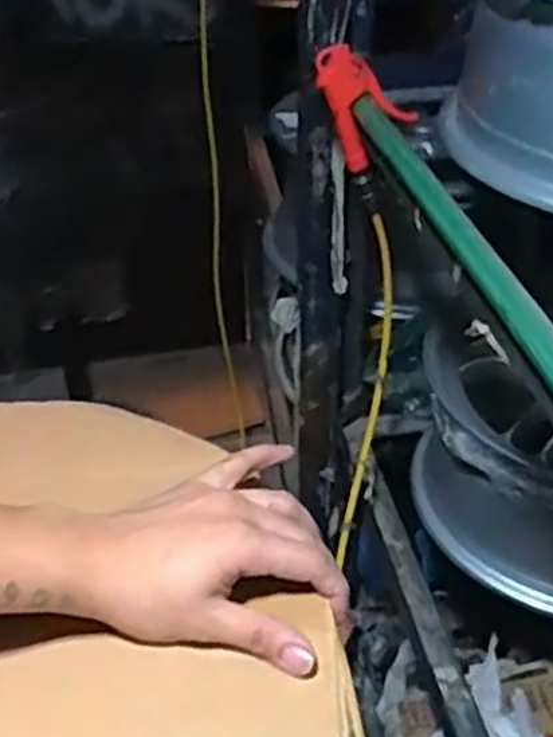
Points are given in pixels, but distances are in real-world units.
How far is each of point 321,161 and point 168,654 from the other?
954mm

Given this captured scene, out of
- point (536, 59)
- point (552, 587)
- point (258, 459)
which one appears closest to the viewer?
point (258, 459)

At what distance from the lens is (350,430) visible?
4.630ft

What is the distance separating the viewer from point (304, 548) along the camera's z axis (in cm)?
46.8

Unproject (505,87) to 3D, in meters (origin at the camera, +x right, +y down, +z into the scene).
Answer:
(0.205, -0.250, 0.806)

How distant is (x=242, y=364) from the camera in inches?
110.89

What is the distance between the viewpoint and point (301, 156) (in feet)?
4.54

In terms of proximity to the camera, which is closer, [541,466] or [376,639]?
[541,466]

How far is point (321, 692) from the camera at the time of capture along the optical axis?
429 mm

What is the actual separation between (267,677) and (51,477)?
239 millimetres

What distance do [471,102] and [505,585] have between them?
582mm

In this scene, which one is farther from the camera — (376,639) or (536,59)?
(376,639)

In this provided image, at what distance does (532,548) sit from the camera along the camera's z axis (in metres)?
1.16

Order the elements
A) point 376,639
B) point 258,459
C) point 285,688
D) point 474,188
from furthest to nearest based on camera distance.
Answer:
point 376,639, point 474,188, point 258,459, point 285,688

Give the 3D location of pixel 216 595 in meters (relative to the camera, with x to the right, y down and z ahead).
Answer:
(-0.031, 0.117, 0.449)

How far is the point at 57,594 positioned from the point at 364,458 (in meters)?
0.79

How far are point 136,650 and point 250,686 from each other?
6.5cm

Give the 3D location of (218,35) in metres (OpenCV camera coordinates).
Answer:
(-0.152, -0.862, 2.332)

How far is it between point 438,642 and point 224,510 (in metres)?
0.69

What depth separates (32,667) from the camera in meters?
0.46

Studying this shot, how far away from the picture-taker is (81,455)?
0.61 m

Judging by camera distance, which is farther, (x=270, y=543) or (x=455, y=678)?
(x=455, y=678)

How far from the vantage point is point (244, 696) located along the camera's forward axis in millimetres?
429
